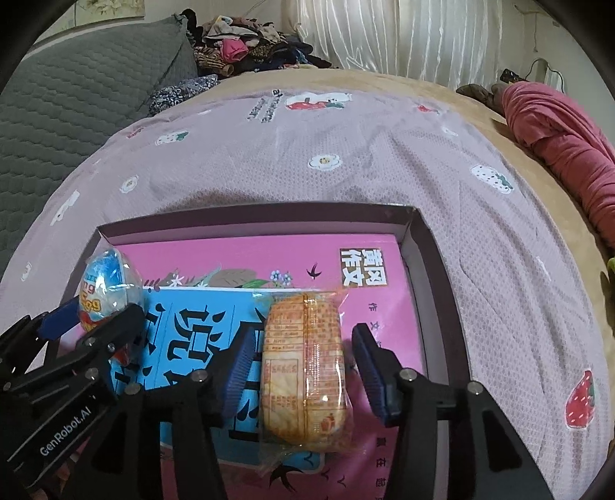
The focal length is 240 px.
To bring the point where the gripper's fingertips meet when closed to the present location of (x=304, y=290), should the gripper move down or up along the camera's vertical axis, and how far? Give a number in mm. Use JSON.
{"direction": "up", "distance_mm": 22}

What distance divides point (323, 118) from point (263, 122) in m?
0.10

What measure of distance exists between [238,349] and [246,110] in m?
0.46

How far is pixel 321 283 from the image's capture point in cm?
15.8

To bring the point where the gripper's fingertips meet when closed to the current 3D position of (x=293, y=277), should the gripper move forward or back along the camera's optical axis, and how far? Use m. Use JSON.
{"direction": "forward", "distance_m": 0.033}

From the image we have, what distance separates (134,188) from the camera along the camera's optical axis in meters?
0.24

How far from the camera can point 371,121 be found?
316 mm

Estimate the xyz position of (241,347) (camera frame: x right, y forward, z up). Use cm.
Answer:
(-2.9, 9.9, -3.5)

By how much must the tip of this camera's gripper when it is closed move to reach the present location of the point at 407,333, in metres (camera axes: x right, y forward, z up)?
(0.062, 0.004, -0.004)

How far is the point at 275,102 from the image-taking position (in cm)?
41.0

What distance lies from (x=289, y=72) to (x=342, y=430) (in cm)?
128.3

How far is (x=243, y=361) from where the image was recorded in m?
0.10

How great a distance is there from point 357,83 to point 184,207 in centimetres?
77.0

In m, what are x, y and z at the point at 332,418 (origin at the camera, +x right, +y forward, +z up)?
(0.012, 0.088, -0.065)

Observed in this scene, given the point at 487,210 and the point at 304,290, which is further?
the point at 487,210

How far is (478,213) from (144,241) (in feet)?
1.11

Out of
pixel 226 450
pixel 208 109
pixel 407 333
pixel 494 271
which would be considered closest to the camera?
pixel 226 450

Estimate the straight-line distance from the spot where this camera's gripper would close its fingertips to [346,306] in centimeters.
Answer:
3.4

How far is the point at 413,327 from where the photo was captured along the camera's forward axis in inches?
5.32

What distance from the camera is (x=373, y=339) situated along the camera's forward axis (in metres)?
0.10

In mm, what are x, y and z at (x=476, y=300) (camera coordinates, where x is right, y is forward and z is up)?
(127, 142, -24)

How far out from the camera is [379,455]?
3.69 inches

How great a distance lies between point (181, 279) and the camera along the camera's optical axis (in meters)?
0.17

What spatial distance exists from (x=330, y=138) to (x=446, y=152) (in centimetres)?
16.5

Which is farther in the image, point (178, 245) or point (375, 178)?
point (375, 178)

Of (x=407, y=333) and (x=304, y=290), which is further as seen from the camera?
(x=304, y=290)

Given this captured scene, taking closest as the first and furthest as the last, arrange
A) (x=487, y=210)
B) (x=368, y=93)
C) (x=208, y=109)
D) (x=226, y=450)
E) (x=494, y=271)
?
1. (x=226, y=450)
2. (x=494, y=271)
3. (x=487, y=210)
4. (x=208, y=109)
5. (x=368, y=93)
